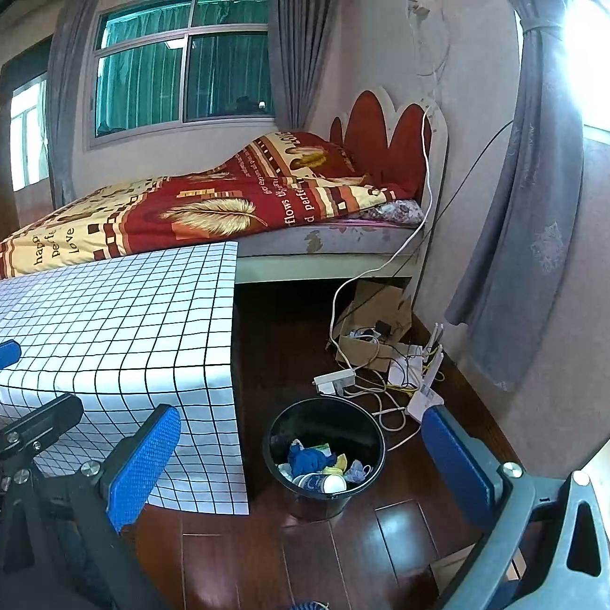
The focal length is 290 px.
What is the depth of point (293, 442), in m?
0.646
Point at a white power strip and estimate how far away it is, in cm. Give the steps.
Position in the image: (335, 380)
Opposite edges: (316, 389), (355, 380)
Apparent span = sqrt((355 - 316)**2 + (389 - 380)**2) = 40 px
Actual span ~ 13.2 cm
Distance from the camera = focal length * actual span / apparent span = 290 * 13.2 / 40 = 95.7 cm
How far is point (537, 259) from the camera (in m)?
0.416
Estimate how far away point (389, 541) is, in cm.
52.3
